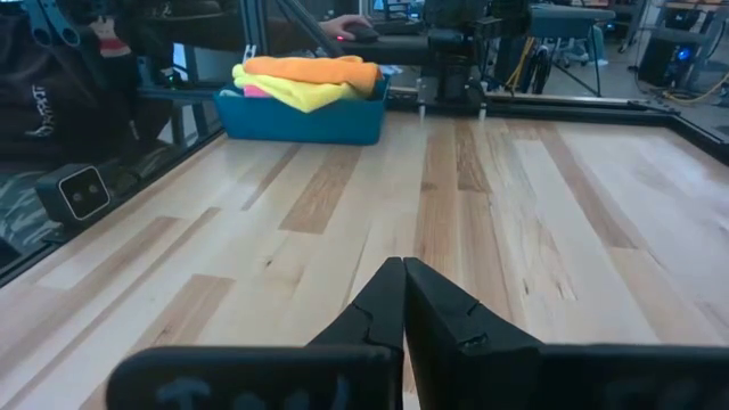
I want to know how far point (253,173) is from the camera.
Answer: roughly 18.4 inches
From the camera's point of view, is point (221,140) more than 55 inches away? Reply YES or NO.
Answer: NO
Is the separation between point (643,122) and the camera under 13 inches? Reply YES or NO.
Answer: NO
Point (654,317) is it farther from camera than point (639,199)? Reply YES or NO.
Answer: NO
